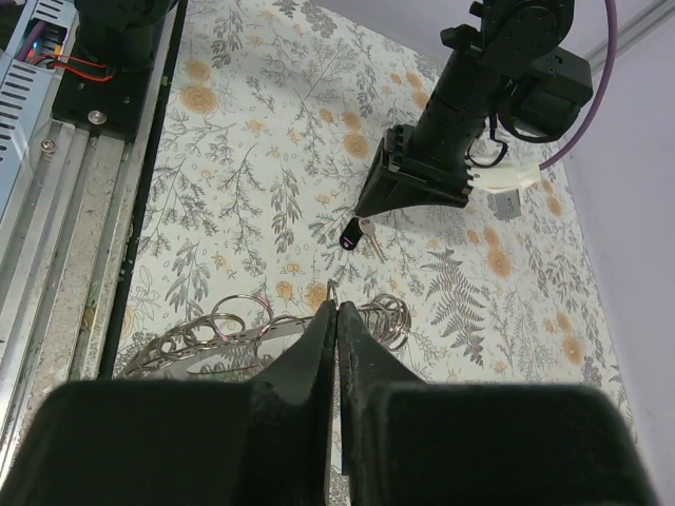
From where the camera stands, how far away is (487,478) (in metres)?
0.030

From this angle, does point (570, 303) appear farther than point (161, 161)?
Yes

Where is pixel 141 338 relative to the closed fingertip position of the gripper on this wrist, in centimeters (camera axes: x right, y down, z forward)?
(-16.6, 4.9, 19.3)

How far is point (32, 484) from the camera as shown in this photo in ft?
0.097

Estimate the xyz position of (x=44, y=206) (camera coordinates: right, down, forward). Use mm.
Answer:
(-249, -43, 343)

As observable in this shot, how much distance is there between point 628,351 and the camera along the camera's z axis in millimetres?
656

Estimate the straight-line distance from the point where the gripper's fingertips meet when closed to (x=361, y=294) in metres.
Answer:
0.316

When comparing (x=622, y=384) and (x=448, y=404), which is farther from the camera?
(x=622, y=384)

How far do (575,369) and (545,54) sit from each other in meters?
0.465

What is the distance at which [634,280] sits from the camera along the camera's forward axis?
26.36 inches

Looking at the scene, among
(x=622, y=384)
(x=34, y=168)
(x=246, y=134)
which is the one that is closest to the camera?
(x=34, y=168)

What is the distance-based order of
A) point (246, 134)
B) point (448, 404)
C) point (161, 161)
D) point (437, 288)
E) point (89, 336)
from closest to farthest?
1. point (448, 404)
2. point (89, 336)
3. point (161, 161)
4. point (246, 134)
5. point (437, 288)

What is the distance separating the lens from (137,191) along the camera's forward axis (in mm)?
390

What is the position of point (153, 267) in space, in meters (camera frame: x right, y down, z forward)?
(-0.168, 0.009, 0.368)

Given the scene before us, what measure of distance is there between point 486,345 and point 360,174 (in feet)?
0.891

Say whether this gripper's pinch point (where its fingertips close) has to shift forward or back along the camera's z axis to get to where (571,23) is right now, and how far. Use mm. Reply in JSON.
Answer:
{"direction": "forward", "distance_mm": 133}

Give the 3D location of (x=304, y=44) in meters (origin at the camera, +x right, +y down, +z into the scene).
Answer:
(-0.051, -0.296, 0.569)

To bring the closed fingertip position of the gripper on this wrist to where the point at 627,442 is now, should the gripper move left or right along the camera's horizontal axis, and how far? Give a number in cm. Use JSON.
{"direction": "right", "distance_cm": 2.3}

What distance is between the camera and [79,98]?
0.381 metres

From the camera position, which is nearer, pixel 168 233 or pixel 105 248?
pixel 105 248

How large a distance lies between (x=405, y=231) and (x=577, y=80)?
0.251 m

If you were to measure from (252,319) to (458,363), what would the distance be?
0.255 m

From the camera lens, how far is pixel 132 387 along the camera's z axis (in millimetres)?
34

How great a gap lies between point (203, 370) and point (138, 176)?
19.3 cm

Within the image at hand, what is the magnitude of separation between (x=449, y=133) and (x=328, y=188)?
0.165m

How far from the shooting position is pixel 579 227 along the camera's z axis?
0.744 m

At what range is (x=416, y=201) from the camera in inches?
17.50
